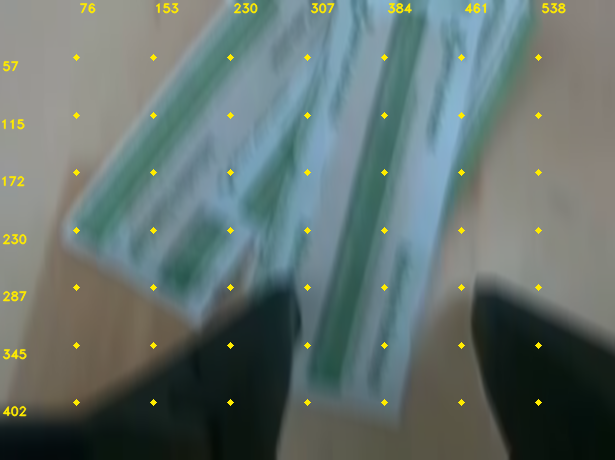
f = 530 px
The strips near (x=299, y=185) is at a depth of 4.6 inches.
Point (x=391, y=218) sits 4.5 inches from the camera.
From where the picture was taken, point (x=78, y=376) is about 4.5 inches away.
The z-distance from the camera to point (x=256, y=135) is 4.7 inches.
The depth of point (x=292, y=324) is 4.0 inches.
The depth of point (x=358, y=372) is 4.4 inches.
